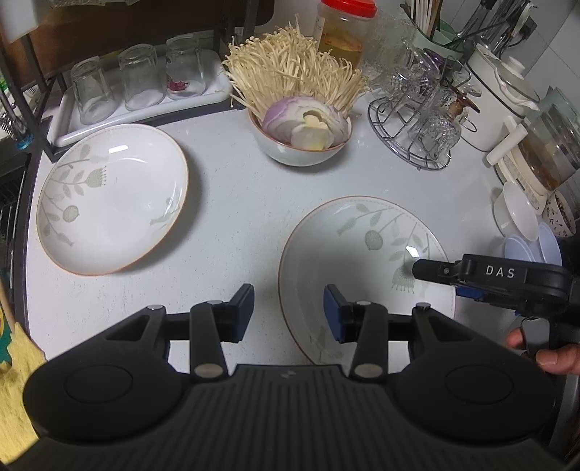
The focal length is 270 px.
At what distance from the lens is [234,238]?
27.1cm

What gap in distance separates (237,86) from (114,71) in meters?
0.20

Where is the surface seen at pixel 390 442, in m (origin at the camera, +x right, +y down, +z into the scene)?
(0.019, 0.041, 0.036)

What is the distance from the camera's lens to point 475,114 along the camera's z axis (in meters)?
0.41

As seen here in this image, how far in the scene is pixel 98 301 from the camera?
0.689ft

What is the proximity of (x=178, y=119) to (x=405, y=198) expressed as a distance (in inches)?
12.85

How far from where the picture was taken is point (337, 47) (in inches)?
14.60

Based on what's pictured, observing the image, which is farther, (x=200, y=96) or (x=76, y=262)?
(x=200, y=96)

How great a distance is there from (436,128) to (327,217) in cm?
21.4

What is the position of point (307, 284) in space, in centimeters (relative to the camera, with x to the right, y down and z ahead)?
(1.7, 5.4, 25.4)

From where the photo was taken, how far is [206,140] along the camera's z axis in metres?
0.32

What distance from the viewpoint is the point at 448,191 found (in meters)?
0.38

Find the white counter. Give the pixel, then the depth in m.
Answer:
(247, 203), 0.292 m

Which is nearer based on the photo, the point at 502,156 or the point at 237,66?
the point at 237,66

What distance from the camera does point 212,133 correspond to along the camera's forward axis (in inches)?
12.84

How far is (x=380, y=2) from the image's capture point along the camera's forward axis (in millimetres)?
365

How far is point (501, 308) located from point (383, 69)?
436 millimetres

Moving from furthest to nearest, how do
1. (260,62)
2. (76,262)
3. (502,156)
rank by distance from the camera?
(502,156) > (260,62) > (76,262)
